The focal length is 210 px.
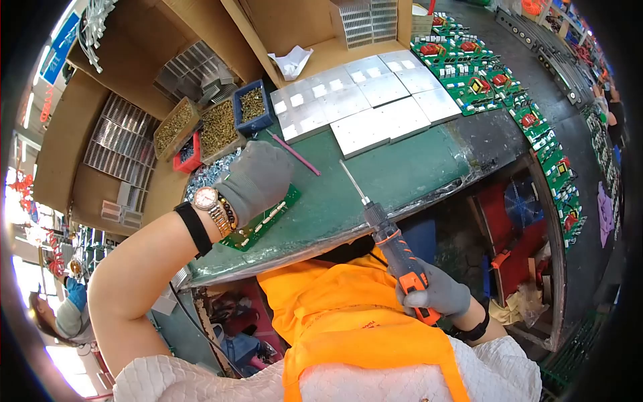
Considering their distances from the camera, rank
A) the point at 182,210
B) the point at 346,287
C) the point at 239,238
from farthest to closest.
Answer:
the point at 346,287, the point at 239,238, the point at 182,210

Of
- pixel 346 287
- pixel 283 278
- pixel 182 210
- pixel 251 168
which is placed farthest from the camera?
pixel 283 278

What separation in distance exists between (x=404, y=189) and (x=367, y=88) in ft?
0.85

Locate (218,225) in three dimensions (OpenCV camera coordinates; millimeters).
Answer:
(-126, 39, 228)

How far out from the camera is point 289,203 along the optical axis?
0.43 m

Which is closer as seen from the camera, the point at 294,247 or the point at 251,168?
the point at 251,168

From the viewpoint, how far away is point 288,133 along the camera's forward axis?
456 millimetres

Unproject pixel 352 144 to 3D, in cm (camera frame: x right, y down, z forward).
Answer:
(6.6, -10.4, 42.1)

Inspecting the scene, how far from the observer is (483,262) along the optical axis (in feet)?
2.70

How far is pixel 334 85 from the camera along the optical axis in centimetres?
46.2

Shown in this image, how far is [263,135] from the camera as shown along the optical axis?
500 millimetres

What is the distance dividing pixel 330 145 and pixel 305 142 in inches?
2.41

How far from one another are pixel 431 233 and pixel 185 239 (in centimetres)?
56.1

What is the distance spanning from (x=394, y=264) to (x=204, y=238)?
257mm

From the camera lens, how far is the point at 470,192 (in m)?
1.04

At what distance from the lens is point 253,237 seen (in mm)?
423

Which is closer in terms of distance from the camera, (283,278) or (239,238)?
(239,238)

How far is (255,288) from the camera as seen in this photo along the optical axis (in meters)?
0.80

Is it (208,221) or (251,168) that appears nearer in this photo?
(208,221)

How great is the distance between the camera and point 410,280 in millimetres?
256

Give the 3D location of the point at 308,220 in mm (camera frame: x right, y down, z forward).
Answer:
(-27, 56, 426)

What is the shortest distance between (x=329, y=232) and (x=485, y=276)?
1087mm

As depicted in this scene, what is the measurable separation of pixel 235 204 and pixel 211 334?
480 millimetres
